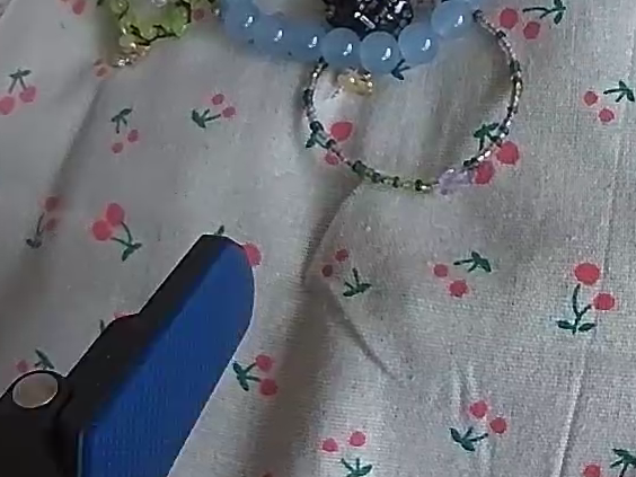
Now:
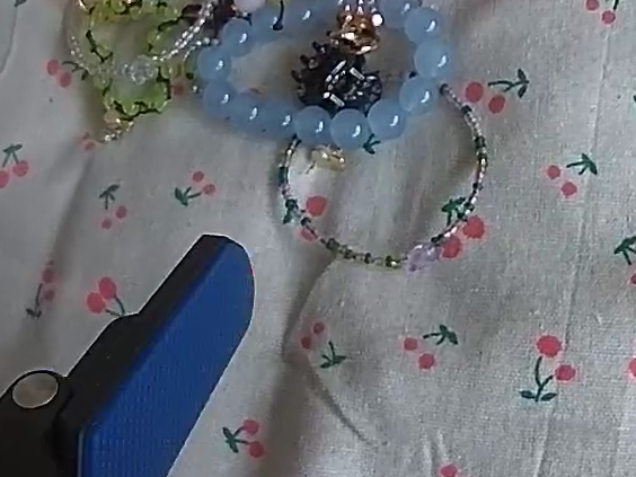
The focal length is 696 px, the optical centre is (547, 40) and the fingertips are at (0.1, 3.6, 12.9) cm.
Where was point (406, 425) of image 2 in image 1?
[434, 357]
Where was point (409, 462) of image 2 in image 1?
[436, 398]
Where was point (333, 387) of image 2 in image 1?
[356, 316]
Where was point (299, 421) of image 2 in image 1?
[317, 354]
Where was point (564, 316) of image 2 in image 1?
[602, 242]
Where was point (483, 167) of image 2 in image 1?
[518, 91]
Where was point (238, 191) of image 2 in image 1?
[260, 113]
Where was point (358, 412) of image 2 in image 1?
[382, 342]
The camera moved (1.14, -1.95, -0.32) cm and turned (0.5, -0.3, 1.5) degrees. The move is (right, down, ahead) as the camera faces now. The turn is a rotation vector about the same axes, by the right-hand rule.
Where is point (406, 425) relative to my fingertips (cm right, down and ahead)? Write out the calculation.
In image 1: (434, 357)
Lens distortion: too large to triangulate
Depth ≈ 15.1 cm
Right of the camera ≈ -3.5 cm
Down from the camera ≈ 9.5 cm
From the fingertips = (right, down, depth) - fingertips = (-3.5, 9.5, 15.1) - (0.1, 3.6, 12.9) = (-3.6, 5.9, 2.2) cm
If I closed now, would that point be between the fingertips? no
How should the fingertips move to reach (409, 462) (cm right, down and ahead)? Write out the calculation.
In image 1: (436, 398)
Lens distortion: too large to triangulate
Depth ≈ 14.7 cm
Right of the camera ≈ -3.4 cm
Down from the camera ≈ 10.4 cm
From the fingertips = (right, down, depth) - fingertips = (-3.4, 10.4, 14.7) - (0.1, 3.6, 12.9) = (-3.5, 6.8, 1.8) cm
If I closed now, would that point be between the fingertips? no
